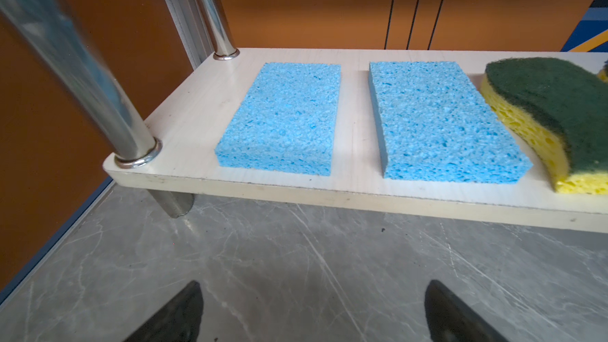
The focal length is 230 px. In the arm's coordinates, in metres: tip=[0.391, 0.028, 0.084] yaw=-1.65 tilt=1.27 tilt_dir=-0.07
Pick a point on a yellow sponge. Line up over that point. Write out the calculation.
Yellow sponge: pixel (583, 182)
Where the gripper would land: (315, 338)
Offset right in the picture ≈ 0.142 m
Offset up in the picture ≈ 0.046 m
Picture right, in the arm's axes = (cos(yaw), sin(yaw)) = (cos(-1.65), sin(-1.65)) = (-0.079, -0.997)
Picture up, in the arm's axes = (-sin(yaw), cos(yaw)) = (0.997, -0.079)
Move = offset right · picture right + offset up · picture up = 0.142 · (-0.079, -0.997) + 0.046 · (0.997, -0.079) = (0.035, -0.145) m
Goal = tip + move = (0.391, 0.028) + (0.035, -0.145) = (0.426, -0.117) m
Distance to move = √(0.035² + (-0.145)²) = 0.149 m
Already lined up (within 0.02 m)? 0.149 ≥ 0.02, so no
